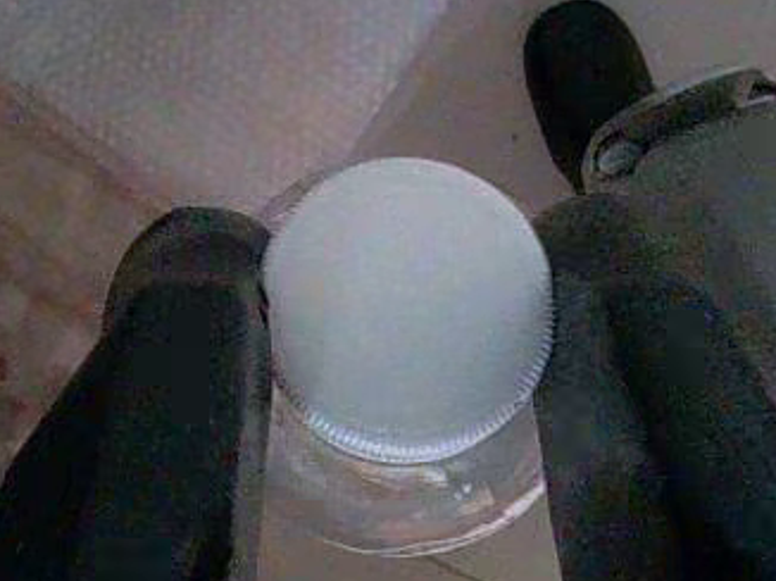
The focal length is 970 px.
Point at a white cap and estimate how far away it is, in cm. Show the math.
Location: (405, 267)
Edge pixels: (408, 160), (408, 463)
Apparent size = 463 - 160 = 303 px
True size ~ 2.8 cm
Depth = focal length * true size / apparent size = 970 * 2.8 / 303 = 9.0 cm
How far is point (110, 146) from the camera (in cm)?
64.2
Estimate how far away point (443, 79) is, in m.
0.60
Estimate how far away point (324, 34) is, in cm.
60.3
